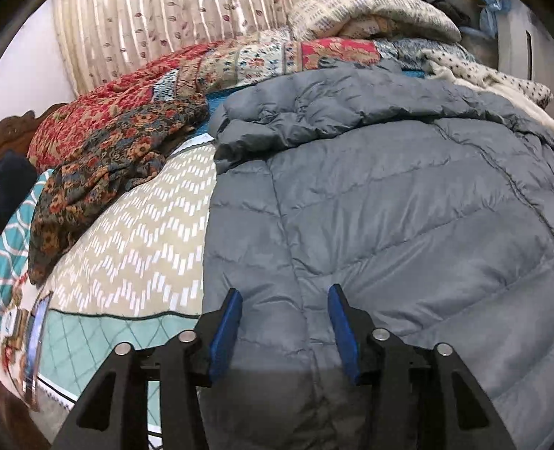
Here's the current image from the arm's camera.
I want to know how far pixel (343, 356) is from the camera. Answer in m. Number only.
0.08
I want to know how far pixel (463, 312) is from the camera. Answer in m. Number only.
0.07
I want to know how far pixel (389, 102) is from the camera. Answer in m. Number only.
0.19
I want to know how far pixel (263, 383) is from the camera. Answer in m. Number only.
0.08
I want to know how far pixel (154, 83) is from the camera. Answer in m. Number only.
0.55
I want to know how far pixel (145, 288) is from the camera. Answer in m. Number only.
0.15
